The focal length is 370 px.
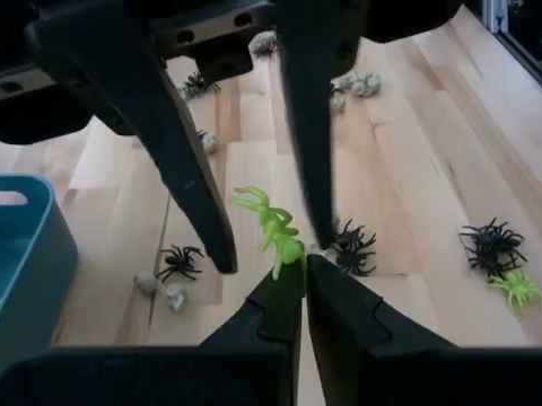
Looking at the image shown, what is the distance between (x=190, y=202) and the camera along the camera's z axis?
9.9 cm

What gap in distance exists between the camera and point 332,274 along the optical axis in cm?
9.0

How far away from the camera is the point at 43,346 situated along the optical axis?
8.21 inches

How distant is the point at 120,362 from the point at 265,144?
0.297m

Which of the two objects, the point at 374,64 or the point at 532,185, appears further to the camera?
the point at 374,64

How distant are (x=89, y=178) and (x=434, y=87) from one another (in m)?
0.340

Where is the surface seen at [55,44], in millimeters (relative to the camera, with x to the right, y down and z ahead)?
(-54, -40, 92)

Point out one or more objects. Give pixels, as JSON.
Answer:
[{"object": "lime spider", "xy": [272, 230]}]

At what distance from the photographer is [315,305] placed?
0.283 feet

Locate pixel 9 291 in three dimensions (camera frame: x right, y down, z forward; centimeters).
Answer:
(-12.4, 4.2, 17.2)

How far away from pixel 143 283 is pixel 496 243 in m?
0.235

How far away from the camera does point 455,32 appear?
44.6 centimetres

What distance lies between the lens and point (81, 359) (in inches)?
1.35

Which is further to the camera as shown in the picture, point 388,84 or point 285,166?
point 388,84

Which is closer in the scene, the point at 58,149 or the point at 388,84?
the point at 58,149

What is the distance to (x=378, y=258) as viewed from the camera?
0.805 ft

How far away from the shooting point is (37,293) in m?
0.197

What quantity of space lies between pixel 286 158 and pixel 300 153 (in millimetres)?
215
